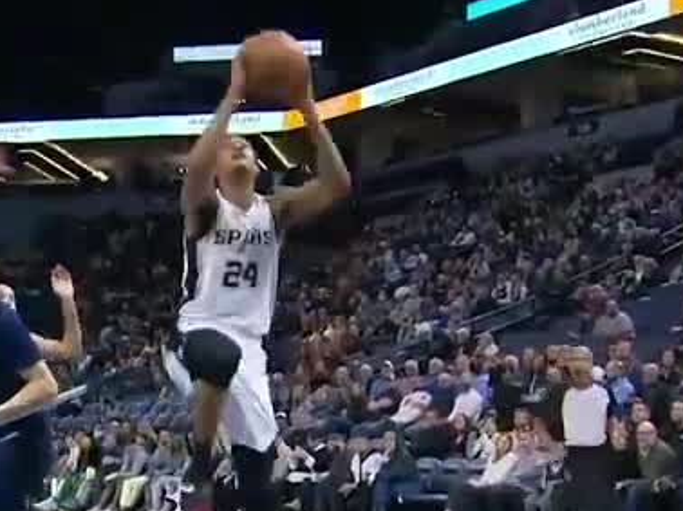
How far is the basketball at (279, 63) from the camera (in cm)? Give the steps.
Endpoints: (275, 29), (275, 107)
Actual span ≈ 22.5 cm
Apparent span = 107 − 29 = 78 px
Focal length ≈ 1470 px
Distance = focal length × actual span / apparent span = 1470 × 22.5 / 78 = 424.0 cm
